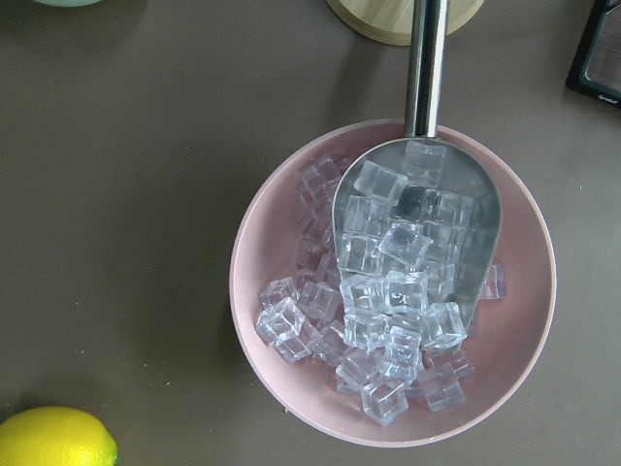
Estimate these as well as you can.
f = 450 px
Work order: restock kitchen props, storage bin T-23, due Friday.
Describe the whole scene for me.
A round pink bowl holding clear, ice-like cubes sits on a dark grey-brown surface, with a metal scoop lying in it and carrying some of the cubes. A yellow object that looks like a lemon is at the lower left. Parts of a round wooden item, a pale green item and a black-edged object show along the top and right edges.
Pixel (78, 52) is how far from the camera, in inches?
About 14.1 inches.
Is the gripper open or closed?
Can't tell; no gripper is visible.
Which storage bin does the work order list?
Bin T-23
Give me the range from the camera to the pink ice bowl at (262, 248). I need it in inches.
About 12.1 inches.
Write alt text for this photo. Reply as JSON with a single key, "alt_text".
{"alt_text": "A pink bowl of clear cubes with a metal scoop resting in it, on a dark tabletop with a yellow lemon-like object in the corner."}
